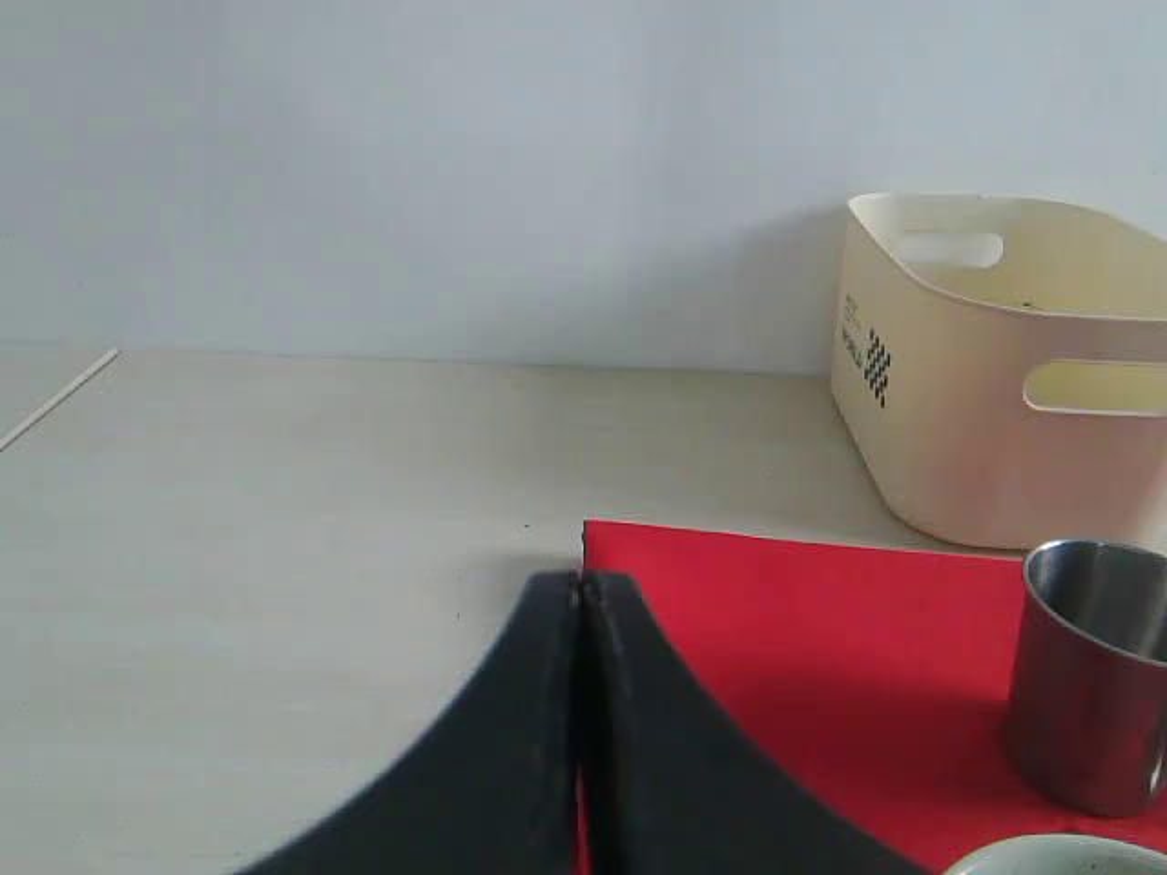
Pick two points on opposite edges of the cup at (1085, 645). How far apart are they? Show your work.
True span: about 10.0 cm
Edge pixels: (1085, 540), (1085, 812)
Span in pixels = 812 - 540 = 272 px
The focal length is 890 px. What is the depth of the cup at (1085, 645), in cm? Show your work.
Depth = focal length * true span / span in pixels = 890 * 10.0 / 272 = 32.7 cm
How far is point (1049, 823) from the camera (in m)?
0.328
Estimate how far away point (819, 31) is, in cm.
59.5
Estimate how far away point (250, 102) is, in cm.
63.1
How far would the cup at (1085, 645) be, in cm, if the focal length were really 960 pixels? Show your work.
Depth = focal length * true span / span in pixels = 960 * 10.0 / 272 = 35.3 cm
